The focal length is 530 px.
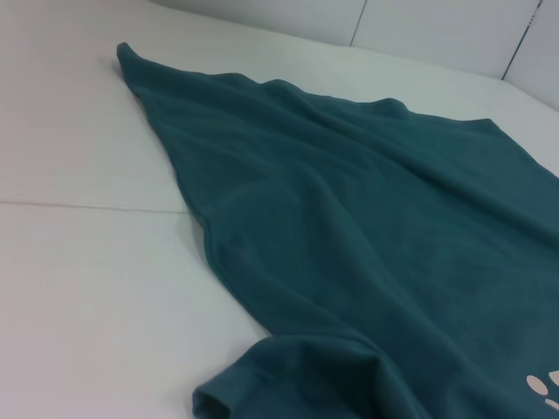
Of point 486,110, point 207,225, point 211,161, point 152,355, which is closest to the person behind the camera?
point 152,355

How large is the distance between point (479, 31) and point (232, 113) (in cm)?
72.4

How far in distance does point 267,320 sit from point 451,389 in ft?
0.316

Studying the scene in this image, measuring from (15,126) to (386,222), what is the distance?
286 millimetres

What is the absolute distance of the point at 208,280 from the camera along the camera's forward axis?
0.303 metres

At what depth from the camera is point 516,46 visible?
1081mm

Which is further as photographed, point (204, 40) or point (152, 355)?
point (204, 40)

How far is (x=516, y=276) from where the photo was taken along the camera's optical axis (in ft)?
1.311

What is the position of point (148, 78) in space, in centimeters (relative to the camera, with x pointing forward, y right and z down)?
(51.2, -11.9, -13.0)

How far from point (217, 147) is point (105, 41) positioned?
0.828 ft

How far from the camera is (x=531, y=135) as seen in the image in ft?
2.620

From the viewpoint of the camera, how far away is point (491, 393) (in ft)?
0.845

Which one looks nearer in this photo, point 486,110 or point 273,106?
point 273,106

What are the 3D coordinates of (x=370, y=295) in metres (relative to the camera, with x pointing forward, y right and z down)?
(0.311, 0.057, 0.048)

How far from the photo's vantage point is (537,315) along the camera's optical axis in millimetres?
367

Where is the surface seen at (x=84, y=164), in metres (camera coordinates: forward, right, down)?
(0.371, -0.131, -0.034)

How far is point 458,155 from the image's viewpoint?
60.2 cm

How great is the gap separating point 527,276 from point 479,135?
32.1 cm

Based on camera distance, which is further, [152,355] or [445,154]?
[445,154]

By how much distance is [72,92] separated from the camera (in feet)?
1.518

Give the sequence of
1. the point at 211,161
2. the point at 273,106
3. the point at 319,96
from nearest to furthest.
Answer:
the point at 211,161
the point at 273,106
the point at 319,96

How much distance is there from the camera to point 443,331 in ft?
1.059

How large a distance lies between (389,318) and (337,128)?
29.1 centimetres
